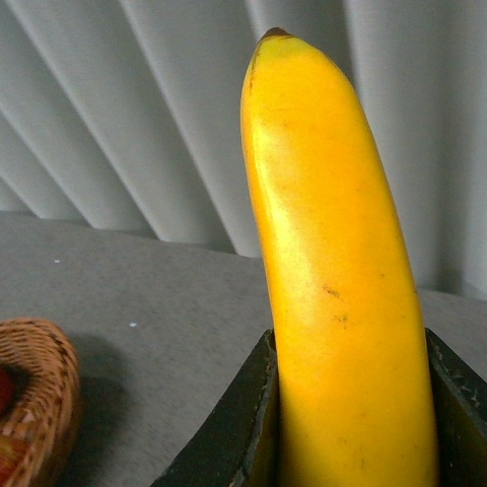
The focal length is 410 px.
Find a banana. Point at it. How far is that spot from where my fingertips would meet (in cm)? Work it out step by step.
Where the fingertips would meet: at (331, 339), depth ≈ 10.0 cm
Banana: at (329, 285), depth ≈ 7.7 cm
Forward = object depth − fingertip depth = 7.7 − 10.0 = -2.3 cm
Right of the fingertips ≈ -0.2 cm
Down from the fingertips ≈ -1.5 cm
Total distance = √(forward² + right² + down²) = √((-2.3)² + (-0.2)² + (-1.5)²) = 2.8 cm
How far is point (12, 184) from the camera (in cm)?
63.6
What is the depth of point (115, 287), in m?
0.53
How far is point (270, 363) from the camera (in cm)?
8.0
